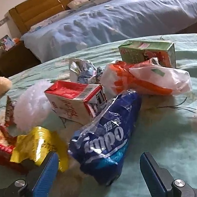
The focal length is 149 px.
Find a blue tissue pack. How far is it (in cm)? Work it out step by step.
Location: (109, 128)
Opposite edges: (84, 127), (129, 141)
Apparent span = sqrt((129 - 84)**2 + (141 - 127)**2) = 47 px
Physical span ~ 4.2 cm
Depth = focal length * physical span / apparent span = 149 * 4.2 / 47 = 13.3 cm
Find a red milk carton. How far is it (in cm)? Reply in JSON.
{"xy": [75, 101], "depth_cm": 16.0}
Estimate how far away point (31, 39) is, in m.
1.145
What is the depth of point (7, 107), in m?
0.251
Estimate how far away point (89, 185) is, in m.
0.138
